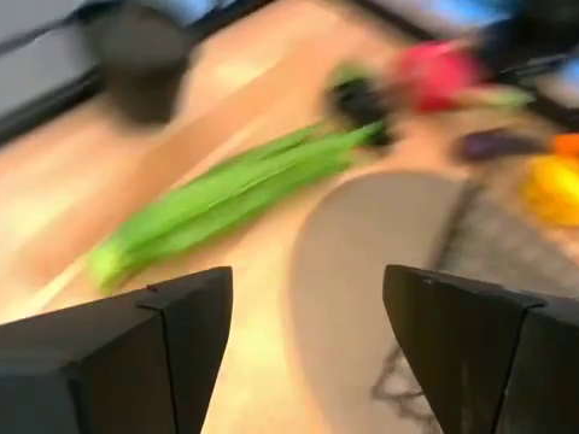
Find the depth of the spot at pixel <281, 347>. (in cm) 35.4 cm
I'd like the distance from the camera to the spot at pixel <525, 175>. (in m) 0.619 m
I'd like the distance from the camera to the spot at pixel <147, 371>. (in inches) 2.2 in
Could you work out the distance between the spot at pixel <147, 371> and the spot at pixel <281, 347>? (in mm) 314 mm
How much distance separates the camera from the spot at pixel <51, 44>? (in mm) 478 mm
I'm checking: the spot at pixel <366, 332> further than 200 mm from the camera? Yes
